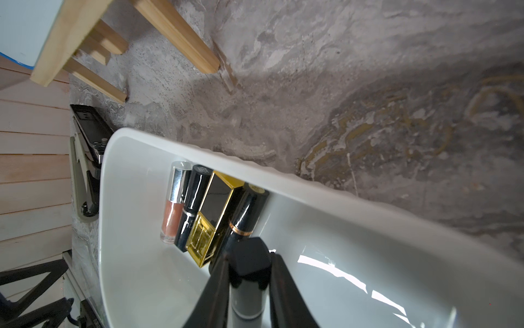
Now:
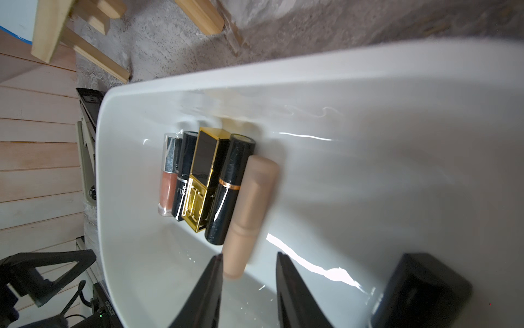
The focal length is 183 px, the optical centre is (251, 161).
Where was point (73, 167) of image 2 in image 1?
[61, 178]
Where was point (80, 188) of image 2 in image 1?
[69, 200]
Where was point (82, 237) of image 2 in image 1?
[69, 251]
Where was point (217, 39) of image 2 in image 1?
[213, 77]
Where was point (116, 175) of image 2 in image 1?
[114, 202]
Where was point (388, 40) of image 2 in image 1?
[359, 100]
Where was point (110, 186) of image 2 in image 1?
[109, 212]
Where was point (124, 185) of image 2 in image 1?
[121, 211]
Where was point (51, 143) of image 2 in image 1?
[40, 155]
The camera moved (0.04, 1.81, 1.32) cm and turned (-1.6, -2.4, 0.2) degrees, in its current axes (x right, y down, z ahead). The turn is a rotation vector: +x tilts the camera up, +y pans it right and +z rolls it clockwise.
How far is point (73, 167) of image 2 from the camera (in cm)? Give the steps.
Match in image 1: (61, 178)
Lens distortion: small
Without the rotation = (61, 178) rotated by (1.6, 2.4, -0.2) degrees = (77, 173)
Parallax in y = 173 - 167 = 6 px, too small to triangulate
Estimated depth: about 52.3 cm
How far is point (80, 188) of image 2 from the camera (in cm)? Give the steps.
Match in image 1: (69, 200)
Lens distortion: small
Without the rotation = (69, 200) rotated by (1.6, 2.4, -0.2) degrees = (85, 194)
Parallax in y = 194 - 188 = 6 px, too small to triangulate
Estimated depth: about 54.2 cm
